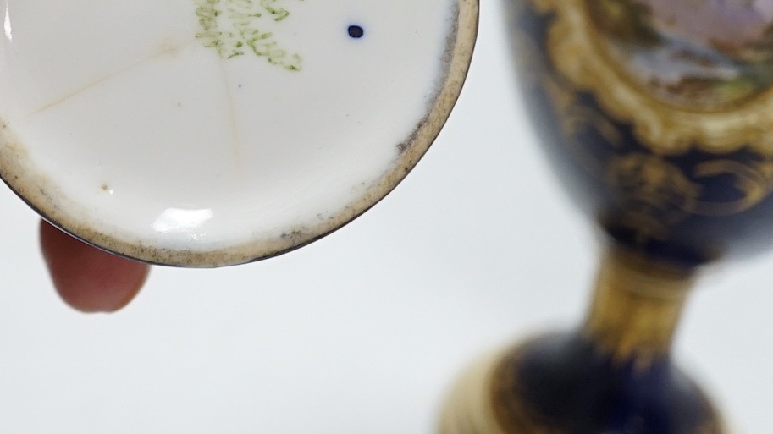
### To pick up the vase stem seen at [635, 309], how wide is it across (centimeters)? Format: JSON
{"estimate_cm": 1.7}

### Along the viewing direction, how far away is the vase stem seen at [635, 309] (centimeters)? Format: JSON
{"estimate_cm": 43.2}

